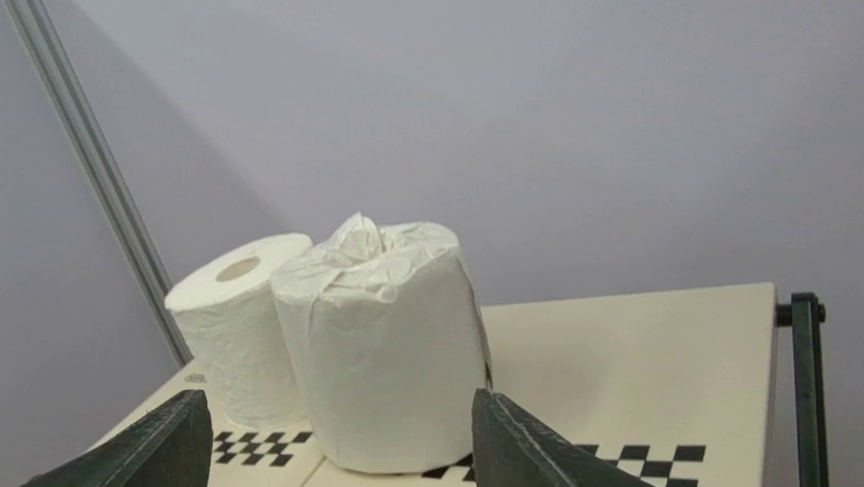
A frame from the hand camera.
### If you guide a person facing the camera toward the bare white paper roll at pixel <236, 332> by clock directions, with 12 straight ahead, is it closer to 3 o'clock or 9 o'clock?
3 o'clock

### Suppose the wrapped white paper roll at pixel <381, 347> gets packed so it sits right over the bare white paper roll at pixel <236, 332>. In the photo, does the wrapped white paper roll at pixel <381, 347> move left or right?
left

